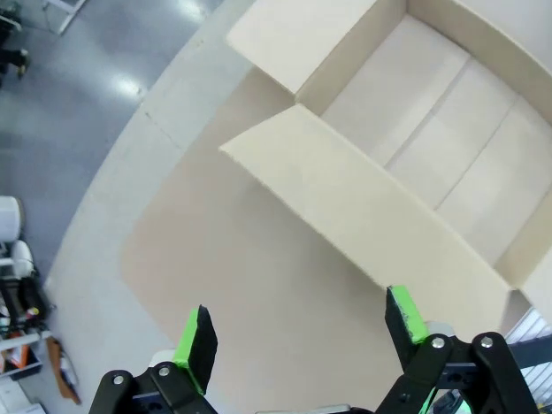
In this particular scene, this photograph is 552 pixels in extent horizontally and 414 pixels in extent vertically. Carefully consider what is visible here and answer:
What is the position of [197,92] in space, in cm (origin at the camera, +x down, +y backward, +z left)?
(-59.9, -156.2, 40.7)

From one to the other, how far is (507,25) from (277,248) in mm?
549

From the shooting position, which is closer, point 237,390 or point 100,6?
point 237,390

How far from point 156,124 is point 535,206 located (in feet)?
5.626

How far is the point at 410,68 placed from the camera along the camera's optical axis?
42.9cm

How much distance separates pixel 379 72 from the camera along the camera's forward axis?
0.445 meters

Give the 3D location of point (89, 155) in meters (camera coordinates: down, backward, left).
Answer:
(-0.348, -1.826, 1.213)

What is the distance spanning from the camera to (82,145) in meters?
1.860

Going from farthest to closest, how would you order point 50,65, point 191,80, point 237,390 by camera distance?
point 50,65 → point 191,80 → point 237,390

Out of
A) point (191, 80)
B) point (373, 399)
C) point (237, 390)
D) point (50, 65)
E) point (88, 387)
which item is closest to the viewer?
point (373, 399)

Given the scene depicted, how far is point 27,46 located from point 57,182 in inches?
74.76

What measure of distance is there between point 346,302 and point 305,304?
0.209 feet

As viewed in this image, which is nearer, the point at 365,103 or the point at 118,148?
the point at 365,103

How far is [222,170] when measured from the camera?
528 millimetres

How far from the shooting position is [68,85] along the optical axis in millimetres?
1966

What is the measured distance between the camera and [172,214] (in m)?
0.560

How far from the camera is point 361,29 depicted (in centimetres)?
36.7

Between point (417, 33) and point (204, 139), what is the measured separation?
40.2 centimetres

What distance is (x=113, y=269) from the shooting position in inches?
67.50

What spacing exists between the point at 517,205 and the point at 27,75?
3.604 metres

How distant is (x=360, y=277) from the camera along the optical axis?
45.1cm

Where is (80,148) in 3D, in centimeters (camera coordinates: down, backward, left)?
(-41.0, -186.7, 132.1)

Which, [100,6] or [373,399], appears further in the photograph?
[100,6]
